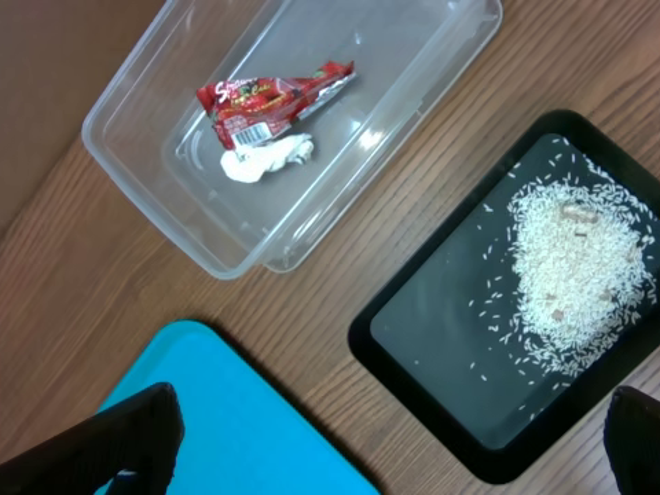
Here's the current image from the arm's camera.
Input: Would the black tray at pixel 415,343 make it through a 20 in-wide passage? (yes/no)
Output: Yes
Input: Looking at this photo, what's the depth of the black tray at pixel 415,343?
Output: 41.8 cm
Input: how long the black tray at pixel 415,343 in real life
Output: 29.4 cm
